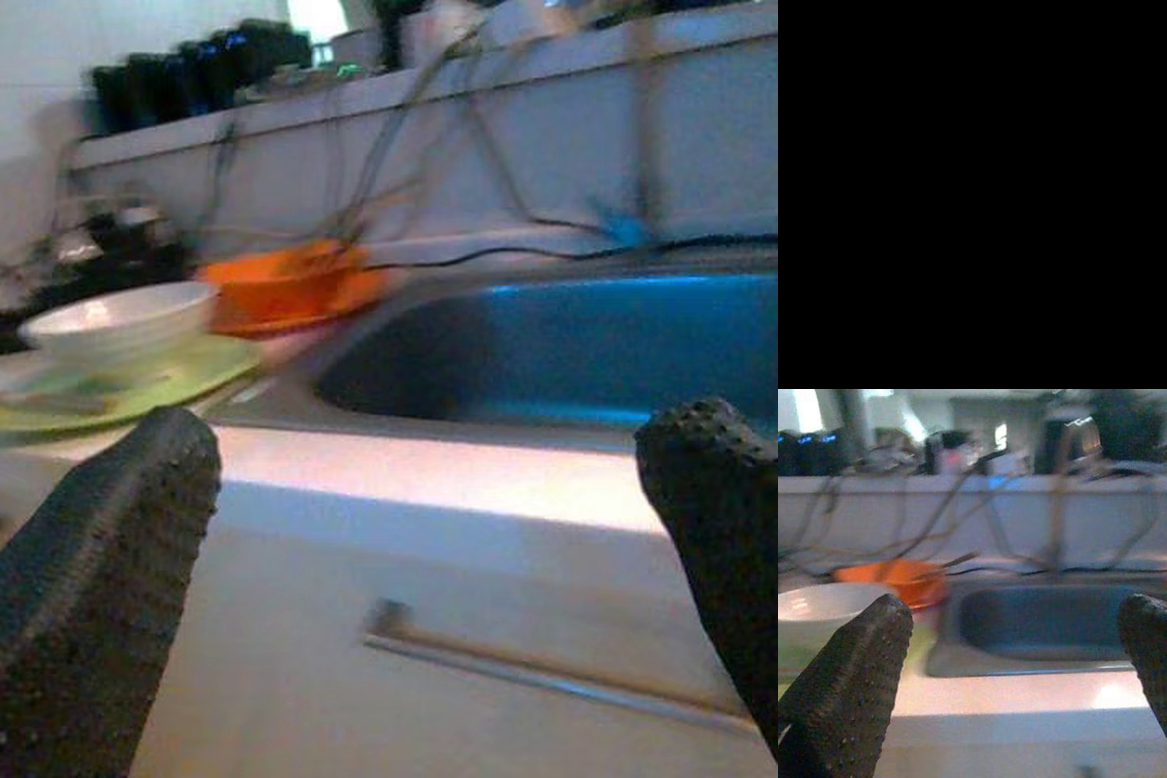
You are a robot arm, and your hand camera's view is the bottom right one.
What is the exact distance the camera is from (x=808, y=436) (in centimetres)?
78.8

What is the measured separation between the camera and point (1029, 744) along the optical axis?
0.316 m

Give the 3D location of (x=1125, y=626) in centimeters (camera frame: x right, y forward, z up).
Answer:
(4.7, 9.7, -1.3)

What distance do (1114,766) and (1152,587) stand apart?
1.580 ft

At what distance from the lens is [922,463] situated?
0.801 metres

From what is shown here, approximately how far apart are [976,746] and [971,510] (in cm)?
56.1

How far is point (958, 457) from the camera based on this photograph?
0.761 m

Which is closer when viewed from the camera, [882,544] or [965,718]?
[965,718]

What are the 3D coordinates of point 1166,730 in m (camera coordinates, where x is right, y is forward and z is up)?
(0.047, 0.077, -0.036)

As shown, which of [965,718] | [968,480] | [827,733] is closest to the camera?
[827,733]

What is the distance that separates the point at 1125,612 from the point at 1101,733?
0.267 metres

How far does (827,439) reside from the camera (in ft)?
2.555

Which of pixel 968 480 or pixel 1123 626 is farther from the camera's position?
pixel 968 480

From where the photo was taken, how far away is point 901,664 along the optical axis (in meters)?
0.094

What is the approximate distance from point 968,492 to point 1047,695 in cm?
54.0

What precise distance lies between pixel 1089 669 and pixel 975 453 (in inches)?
22.41

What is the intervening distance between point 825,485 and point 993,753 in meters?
0.670

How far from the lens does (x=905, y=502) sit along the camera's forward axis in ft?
2.500

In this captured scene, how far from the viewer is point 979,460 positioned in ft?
2.443

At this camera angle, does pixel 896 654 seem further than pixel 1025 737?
No

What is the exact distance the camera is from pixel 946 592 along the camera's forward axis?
2.169 ft

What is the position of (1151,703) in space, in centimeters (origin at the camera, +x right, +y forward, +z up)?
(4.7, 8.4, -3.2)

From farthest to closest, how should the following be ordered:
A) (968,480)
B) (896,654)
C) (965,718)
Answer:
1. (968,480)
2. (965,718)
3. (896,654)
